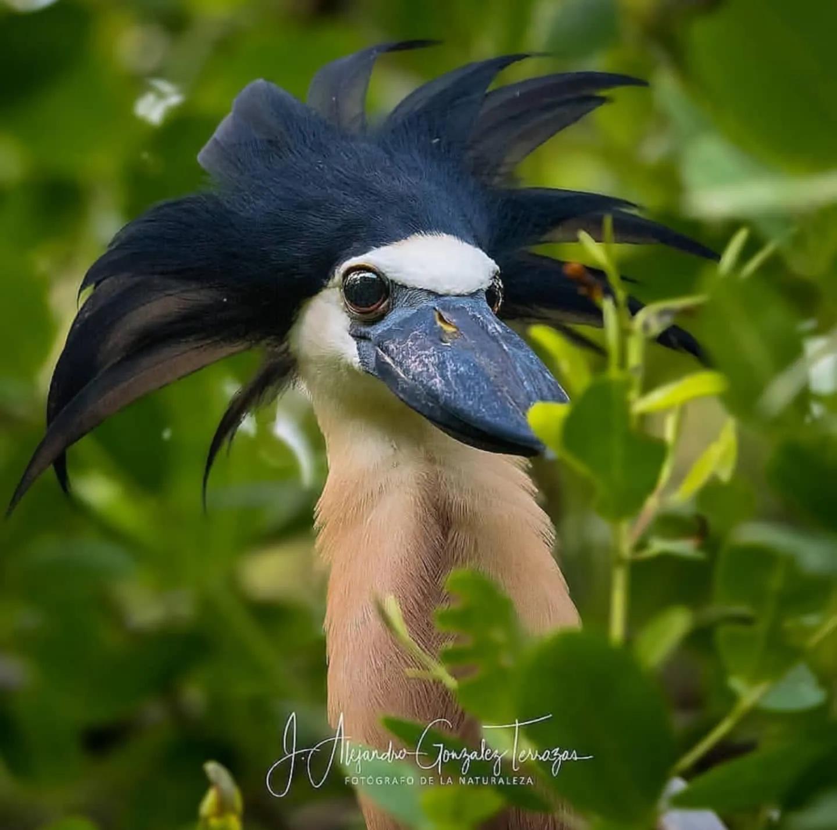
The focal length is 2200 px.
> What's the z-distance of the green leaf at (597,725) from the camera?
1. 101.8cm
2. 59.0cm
2.
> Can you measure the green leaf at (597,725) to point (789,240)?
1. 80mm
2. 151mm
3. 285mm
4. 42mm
3.
